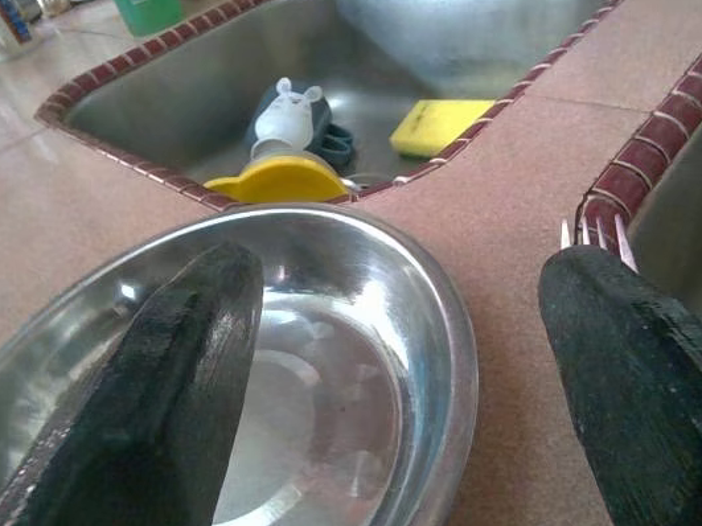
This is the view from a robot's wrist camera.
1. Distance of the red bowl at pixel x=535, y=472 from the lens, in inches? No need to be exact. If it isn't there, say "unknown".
unknown
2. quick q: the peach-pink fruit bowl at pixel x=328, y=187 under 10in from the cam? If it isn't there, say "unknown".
unknown
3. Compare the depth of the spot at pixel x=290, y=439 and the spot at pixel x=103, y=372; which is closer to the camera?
spot at pixel x=103, y=372
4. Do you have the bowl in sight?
yes
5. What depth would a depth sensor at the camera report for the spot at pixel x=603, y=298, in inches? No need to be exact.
3
